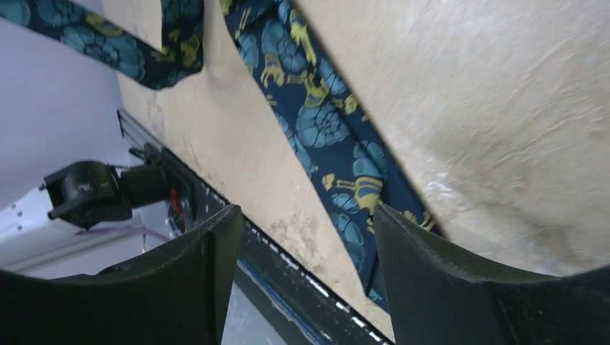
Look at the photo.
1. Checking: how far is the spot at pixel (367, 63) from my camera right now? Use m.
About 0.177 m.
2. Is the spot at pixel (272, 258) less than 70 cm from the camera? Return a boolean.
True
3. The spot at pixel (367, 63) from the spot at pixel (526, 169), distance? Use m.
The distance is about 0.097 m.
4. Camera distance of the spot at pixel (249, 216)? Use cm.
About 34.4 cm.
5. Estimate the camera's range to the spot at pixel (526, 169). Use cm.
Roughly 13.2 cm.
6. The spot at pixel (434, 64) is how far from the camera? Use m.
0.149 m.
